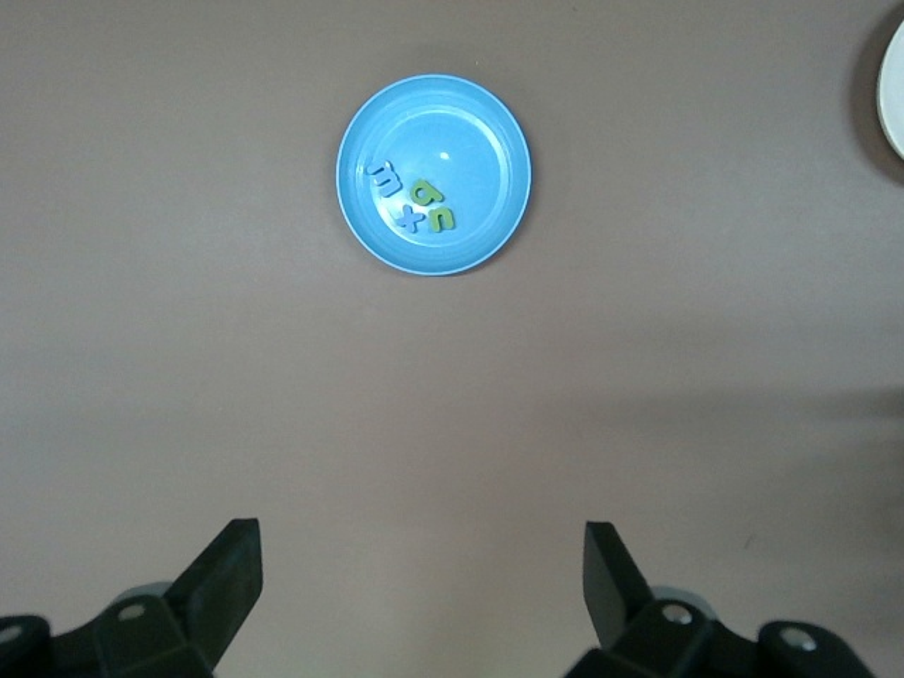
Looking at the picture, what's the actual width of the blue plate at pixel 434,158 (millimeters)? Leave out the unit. 199
